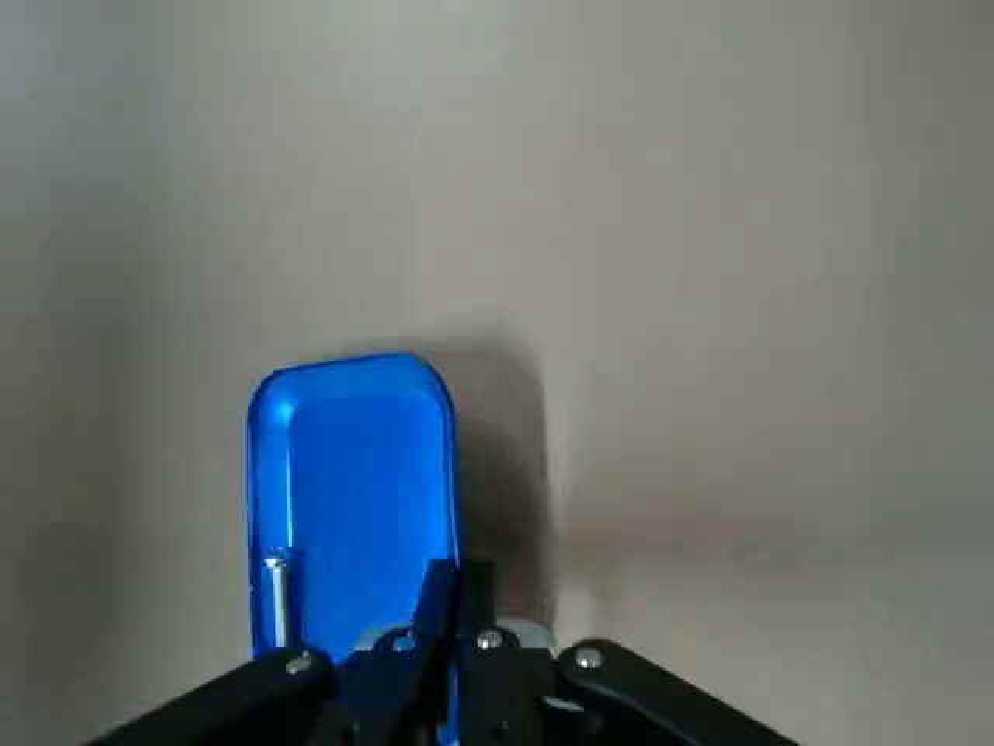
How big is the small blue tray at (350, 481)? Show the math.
True size ≈ 7.7 cm
Edges: (347, 360), (357, 638)
Size in pixels = √((357 − 347)² + (638 − 360)²) = 278 px
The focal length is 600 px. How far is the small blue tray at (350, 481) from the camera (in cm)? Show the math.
Distance = focal length × true size ÷ size in pixels = 600 × 7.7 ÷ 278 = 16.6 cm
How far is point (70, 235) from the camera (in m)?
0.242
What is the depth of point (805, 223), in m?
0.155
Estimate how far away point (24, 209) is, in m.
0.252
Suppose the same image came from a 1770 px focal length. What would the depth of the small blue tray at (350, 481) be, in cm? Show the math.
Distance = focal length × true size ÷ size in pixels = 1770 × 7.7 ÷ 278 = 49.0 cm
